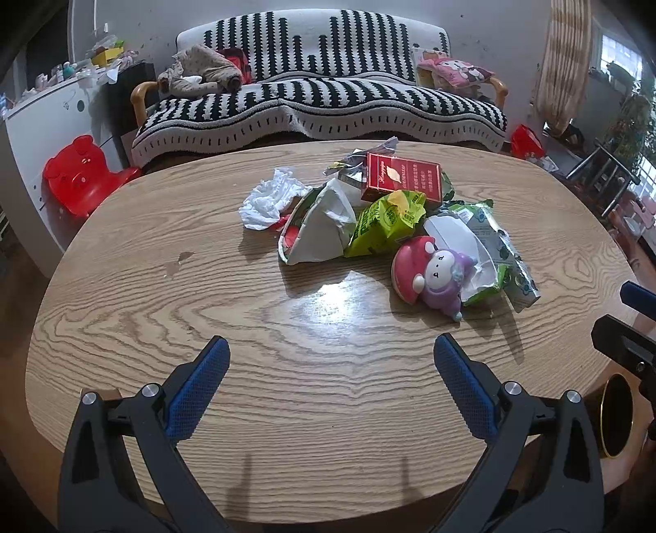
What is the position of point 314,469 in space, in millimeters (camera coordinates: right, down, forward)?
(-10, 143, 135)

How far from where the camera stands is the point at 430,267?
209 mm

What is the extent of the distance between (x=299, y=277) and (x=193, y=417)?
0.580 ft

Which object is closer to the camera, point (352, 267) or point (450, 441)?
point (450, 441)

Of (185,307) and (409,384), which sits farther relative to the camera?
(185,307)

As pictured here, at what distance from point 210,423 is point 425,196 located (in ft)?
0.971

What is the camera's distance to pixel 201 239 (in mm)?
265

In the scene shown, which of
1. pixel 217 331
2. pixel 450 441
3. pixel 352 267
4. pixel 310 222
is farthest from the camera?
pixel 352 267

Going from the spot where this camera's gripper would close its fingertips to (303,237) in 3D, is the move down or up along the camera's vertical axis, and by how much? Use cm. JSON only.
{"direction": "up", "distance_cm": 6.1}

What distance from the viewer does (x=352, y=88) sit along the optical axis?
77.8 cm

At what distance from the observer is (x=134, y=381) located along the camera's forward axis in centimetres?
15.9

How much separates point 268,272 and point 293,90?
811 millimetres

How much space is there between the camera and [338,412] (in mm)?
162

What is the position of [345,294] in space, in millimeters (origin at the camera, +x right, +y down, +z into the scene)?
(16, 25, 230)

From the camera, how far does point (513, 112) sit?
1.470 m

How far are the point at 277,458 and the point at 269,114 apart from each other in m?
0.885

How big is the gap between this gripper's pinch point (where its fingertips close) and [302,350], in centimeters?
7.2

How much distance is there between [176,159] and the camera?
752 mm

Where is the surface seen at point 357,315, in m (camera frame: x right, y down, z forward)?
(0.025, 0.043, 0.215)

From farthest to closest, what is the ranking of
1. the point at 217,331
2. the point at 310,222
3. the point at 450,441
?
the point at 310,222 → the point at 217,331 → the point at 450,441

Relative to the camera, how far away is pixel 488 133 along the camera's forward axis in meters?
0.866

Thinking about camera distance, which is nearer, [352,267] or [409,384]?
[409,384]

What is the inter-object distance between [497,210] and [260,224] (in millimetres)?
336

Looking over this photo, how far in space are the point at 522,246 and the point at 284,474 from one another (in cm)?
36.8

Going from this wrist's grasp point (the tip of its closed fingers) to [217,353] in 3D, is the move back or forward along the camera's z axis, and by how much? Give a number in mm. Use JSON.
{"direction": "back", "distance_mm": 35}

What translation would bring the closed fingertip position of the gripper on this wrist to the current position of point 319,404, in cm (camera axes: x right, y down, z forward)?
(-0.7, 6.6, 3.5)

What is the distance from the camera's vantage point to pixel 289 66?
0.969 metres
